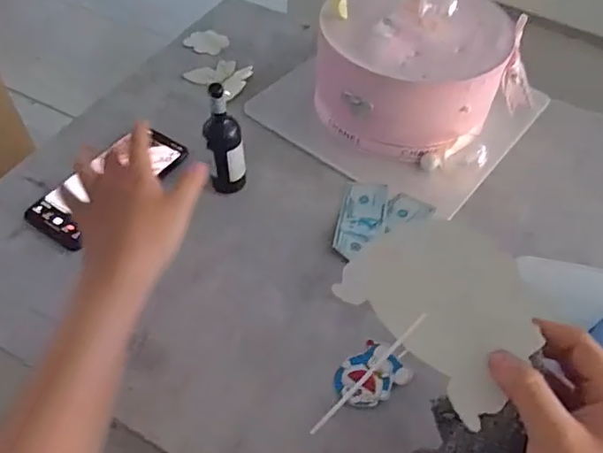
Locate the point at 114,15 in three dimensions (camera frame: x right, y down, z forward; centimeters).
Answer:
(-79.6, -89.8, 214.8)

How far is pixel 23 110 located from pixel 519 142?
120.4cm

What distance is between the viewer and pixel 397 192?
1.670ft

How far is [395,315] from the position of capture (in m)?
0.298

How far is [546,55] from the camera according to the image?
0.872 m

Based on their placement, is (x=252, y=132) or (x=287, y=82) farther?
(x=287, y=82)

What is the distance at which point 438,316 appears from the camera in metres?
0.298

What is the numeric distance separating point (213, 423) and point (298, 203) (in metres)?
0.219

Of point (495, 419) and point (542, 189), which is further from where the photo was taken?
point (542, 189)

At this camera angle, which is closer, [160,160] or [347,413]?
[347,413]

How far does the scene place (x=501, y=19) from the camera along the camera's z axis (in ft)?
1.707

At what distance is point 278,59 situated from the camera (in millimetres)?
695

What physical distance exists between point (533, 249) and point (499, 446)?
0.824 feet

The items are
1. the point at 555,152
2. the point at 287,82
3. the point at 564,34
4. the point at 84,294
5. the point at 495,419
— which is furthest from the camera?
the point at 564,34

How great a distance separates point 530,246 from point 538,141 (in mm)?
156

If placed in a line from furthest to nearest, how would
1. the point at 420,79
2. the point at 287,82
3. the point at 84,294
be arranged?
the point at 287,82 > the point at 420,79 > the point at 84,294

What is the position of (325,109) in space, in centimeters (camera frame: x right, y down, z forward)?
(2.6, -12.7, 54.9)

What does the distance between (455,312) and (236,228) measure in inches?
9.40

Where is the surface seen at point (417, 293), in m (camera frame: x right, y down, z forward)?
(0.071, 0.041, 0.309)

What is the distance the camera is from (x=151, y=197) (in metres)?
0.351

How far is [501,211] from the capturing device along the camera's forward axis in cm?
49.2

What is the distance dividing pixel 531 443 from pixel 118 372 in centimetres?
23.4

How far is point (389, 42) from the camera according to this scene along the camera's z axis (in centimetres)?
49.4
